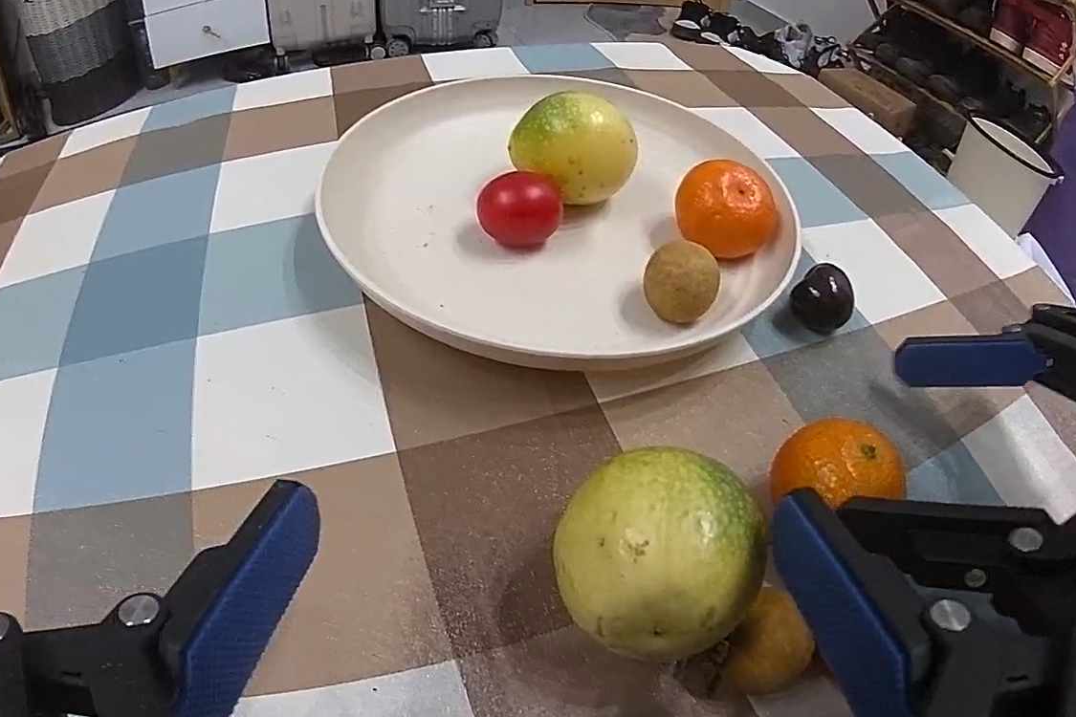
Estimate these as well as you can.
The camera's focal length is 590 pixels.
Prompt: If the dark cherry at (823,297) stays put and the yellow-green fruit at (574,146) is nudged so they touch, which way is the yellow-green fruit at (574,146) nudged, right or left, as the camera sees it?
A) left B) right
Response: B) right

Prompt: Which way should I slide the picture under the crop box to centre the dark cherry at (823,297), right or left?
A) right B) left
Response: B) left

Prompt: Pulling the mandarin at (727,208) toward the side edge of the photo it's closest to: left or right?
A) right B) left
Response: A) right

